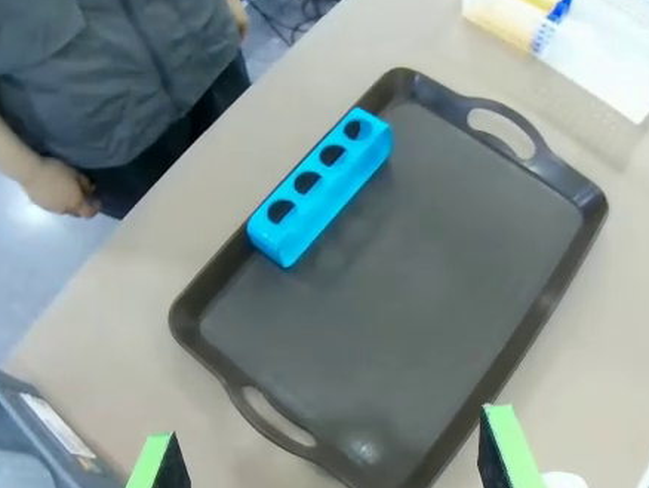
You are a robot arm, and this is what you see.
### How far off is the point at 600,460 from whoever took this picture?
44.1 cm

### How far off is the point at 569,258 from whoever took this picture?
50.4 cm

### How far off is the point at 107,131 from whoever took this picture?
65.3 cm

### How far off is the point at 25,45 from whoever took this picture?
50.4 cm

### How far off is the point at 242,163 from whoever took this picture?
58.5 cm

